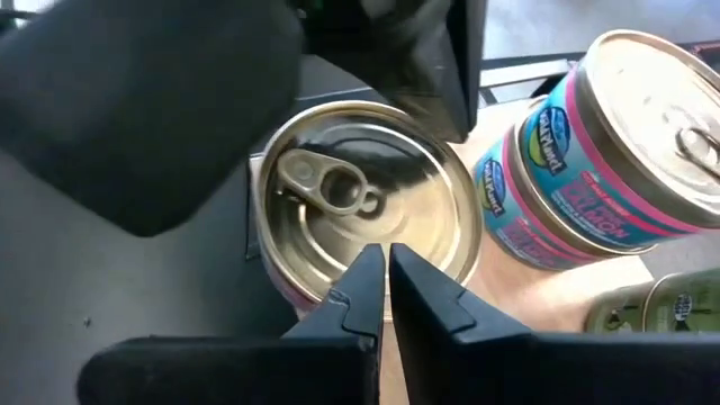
Where along the depth axis is the single silver-lidded can at pixel x=360, y=214, counting from the camera? Reply in plain English.
Answer: I'd say 5.1 inches.
Where along the depth axis is the surface at x=93, y=241, counting from the camera? Reply in plain English.
Answer: I'd say 10.8 inches.
Where along the depth axis is the surface at x=649, y=290, counting from the camera? Reply in plain English.
Answer: I'd say 6.5 inches.
Where along the depth axis is the surface at x=242, y=326, counting from the camera? Reply in plain English.
Answer: I'd say 11.0 inches.
Where along the depth axis is the surface at x=430, y=242, counting from the camera? Reply in plain English.
Answer: I'd say 5.2 inches.
Where along the depth axis is the surface at x=176, y=65, counting from the camera? Reply in plain English.
Answer: I'd say 1.7 inches.
Find the distance between the surface at x=528, y=228 and the camera. Reply in plain English.
Answer: Depth: 6.6 inches.
In this picture, how far from the camera is the surface at x=379, y=89? Reply in plain English.
Answer: Estimated at 5.0 inches.
